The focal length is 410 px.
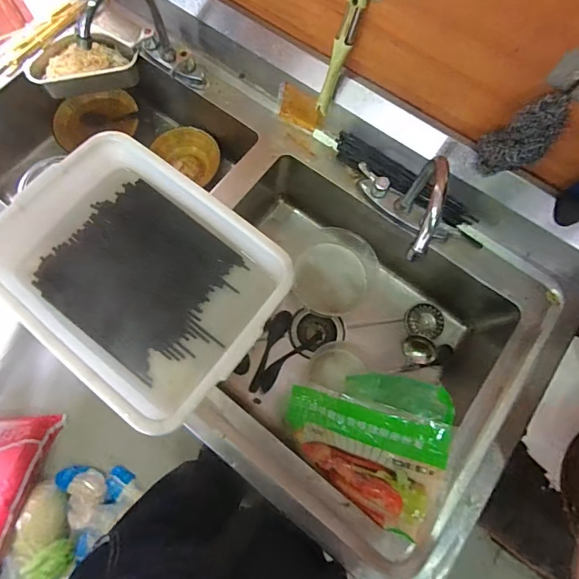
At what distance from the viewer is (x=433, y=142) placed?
2.299ft

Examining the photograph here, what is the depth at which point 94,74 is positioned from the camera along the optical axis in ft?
2.525

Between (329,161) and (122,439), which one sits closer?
(329,161)

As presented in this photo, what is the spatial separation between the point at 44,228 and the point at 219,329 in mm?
325

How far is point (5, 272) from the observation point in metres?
0.590

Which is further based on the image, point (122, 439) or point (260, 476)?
point (122, 439)

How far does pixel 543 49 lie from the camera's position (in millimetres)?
457

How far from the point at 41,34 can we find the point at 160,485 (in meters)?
0.922

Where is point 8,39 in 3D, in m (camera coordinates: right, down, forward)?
(-0.576, -0.512, 0.748)

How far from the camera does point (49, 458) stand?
1241 millimetres

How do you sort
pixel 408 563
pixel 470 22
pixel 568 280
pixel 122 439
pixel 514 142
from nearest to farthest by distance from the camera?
pixel 470 22 → pixel 514 142 → pixel 408 563 → pixel 568 280 → pixel 122 439

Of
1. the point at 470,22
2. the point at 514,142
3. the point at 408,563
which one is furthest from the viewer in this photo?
the point at 408,563

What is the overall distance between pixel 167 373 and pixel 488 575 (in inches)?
45.77

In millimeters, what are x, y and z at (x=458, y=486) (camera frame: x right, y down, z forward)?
(231, 270, 614)

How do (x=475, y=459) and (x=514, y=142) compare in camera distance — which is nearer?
(x=514, y=142)

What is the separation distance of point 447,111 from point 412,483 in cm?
53.3

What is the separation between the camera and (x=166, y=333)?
0.634m

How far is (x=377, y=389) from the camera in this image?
28.64 inches

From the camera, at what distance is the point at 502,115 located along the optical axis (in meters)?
0.554

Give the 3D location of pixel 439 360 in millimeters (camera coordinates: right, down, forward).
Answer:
(289, 134, 835)

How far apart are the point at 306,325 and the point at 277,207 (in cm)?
26.8

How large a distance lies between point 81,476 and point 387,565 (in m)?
0.950

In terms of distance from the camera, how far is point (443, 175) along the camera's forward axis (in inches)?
19.59
